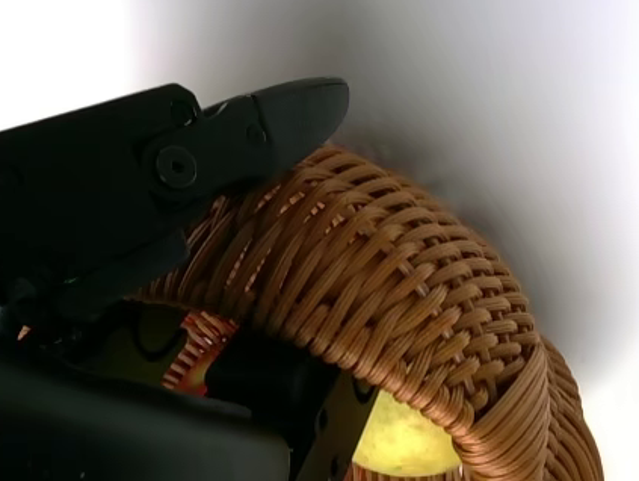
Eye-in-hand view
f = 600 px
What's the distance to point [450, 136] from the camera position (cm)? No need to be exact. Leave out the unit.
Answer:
18
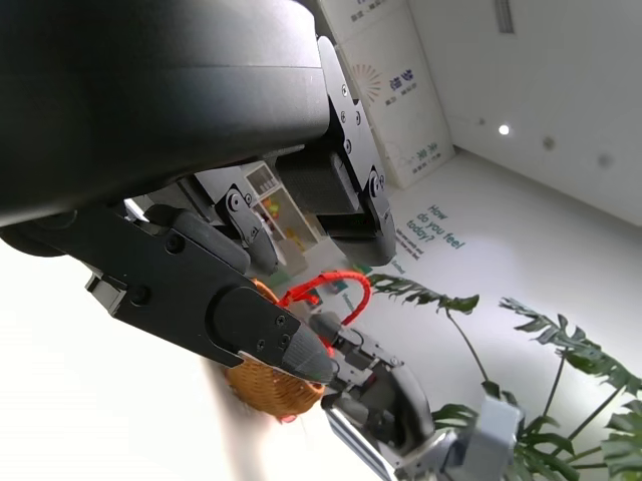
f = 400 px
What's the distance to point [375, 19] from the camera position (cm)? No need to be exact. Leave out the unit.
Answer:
339
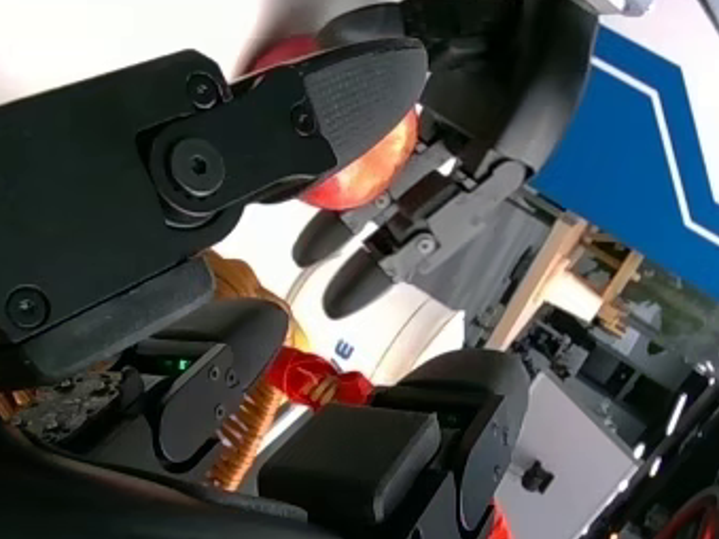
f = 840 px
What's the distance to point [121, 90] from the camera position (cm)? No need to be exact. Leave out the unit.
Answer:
8
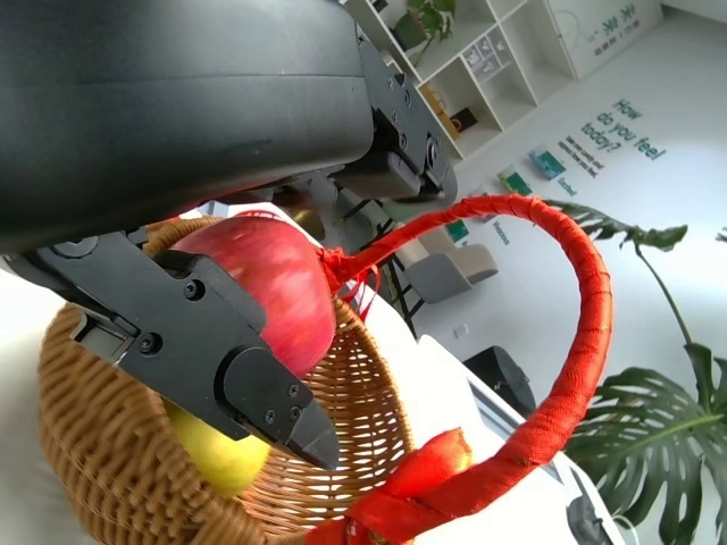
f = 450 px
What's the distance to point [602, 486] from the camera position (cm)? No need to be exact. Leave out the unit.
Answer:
119
